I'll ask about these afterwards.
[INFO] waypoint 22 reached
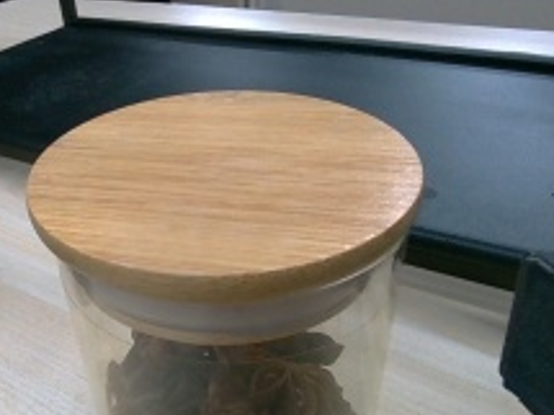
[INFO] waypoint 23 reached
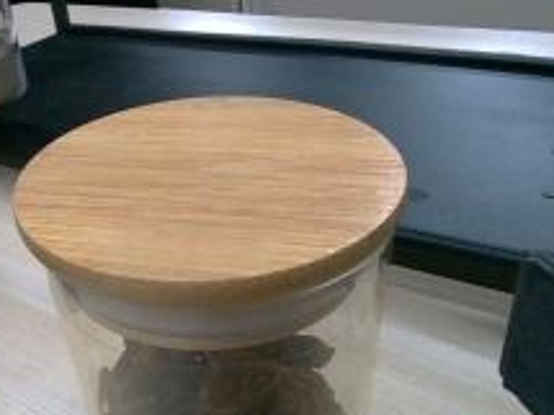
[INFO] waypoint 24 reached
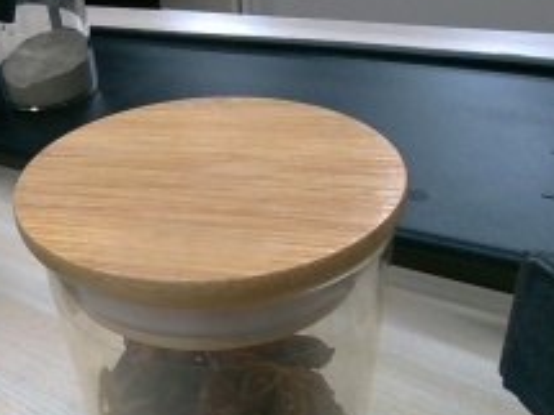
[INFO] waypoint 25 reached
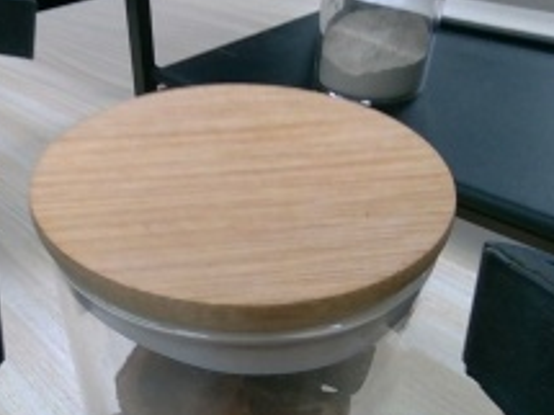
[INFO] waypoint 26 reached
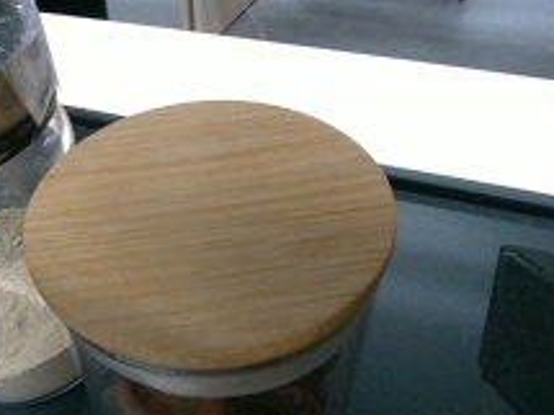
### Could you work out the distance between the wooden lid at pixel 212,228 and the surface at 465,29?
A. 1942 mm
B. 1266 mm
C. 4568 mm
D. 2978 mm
A

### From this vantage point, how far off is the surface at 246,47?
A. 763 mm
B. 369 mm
B

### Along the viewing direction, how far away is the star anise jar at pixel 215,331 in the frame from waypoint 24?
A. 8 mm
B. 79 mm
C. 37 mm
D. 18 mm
B

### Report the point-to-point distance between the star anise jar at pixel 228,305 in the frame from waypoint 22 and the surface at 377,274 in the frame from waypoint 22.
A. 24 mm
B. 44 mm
A

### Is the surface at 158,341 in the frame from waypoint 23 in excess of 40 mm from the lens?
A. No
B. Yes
B

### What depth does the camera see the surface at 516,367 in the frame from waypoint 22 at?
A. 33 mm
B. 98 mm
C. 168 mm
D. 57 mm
B

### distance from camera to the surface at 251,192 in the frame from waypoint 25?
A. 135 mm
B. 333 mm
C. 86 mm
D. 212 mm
C

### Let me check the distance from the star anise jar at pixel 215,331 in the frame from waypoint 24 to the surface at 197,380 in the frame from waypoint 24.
12 mm.

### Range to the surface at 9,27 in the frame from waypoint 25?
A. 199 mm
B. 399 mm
A

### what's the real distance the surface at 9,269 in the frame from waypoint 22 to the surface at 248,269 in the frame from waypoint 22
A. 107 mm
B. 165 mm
B

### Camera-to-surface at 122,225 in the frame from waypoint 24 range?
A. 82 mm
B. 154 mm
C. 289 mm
A

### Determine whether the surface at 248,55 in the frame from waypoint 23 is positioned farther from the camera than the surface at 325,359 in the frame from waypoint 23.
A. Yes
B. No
A

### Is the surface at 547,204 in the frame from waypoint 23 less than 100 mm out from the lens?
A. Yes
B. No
B

